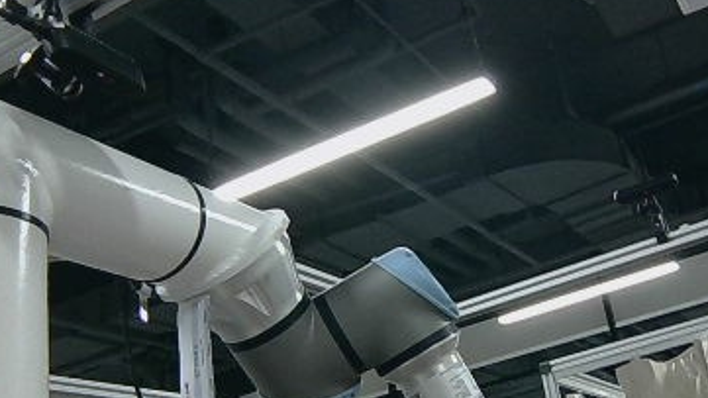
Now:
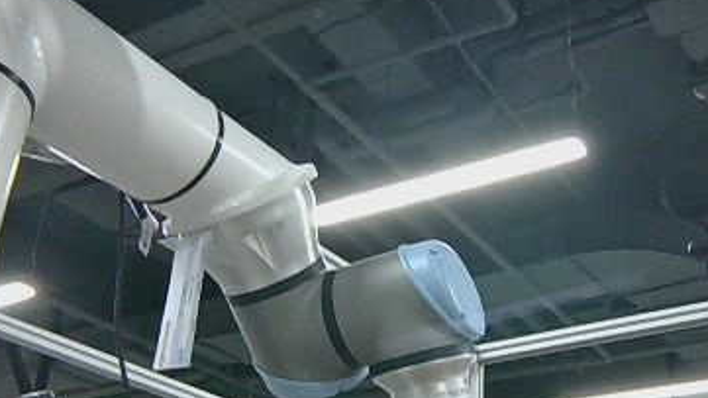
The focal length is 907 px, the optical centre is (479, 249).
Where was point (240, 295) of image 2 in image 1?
[240, 342]
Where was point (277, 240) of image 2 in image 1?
[267, 289]
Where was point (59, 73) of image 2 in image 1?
[60, 195]
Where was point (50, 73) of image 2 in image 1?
[53, 199]
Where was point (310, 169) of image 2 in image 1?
[281, 216]
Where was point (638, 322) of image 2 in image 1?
[578, 268]
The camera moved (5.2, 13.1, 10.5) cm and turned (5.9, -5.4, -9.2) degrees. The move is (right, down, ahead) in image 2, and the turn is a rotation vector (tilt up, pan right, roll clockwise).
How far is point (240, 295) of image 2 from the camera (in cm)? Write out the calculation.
In image 1: (240, 342)
Lens distortion: small
Corrected for the turn = (240, 342) rotated by (-5.9, 5.4, 9.2) degrees = (307, 402)
Shift in y = 402 - 295 = 107 px
Pixels from centre = 402 - 249 = 153 px
Depth = (focal length * move down - pixels from centre * move ahead) / shift = (907 * 13.1 - 153 * 10.5) / 107 = (11881.7 - 1606.5) / 107 = 10275.2 / 107 = 96.0 cm
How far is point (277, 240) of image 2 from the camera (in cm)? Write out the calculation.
In image 1: (267, 289)
Lens distortion: small
Corrected for the turn = (267, 289) rotated by (-5.9, 5.4, 9.2) degrees = (343, 354)
Shift in y = 354 - 240 = 114 px
Pixels from centre = 354 - 249 = 105 px
Depth = (focal length * move down - pixels from centre * move ahead) / shift = (907 * 13.1 - 105 * 10.5) / 114 = (11881.7 - 1102.5) / 114 = 10779.2 / 114 = 94.6 cm
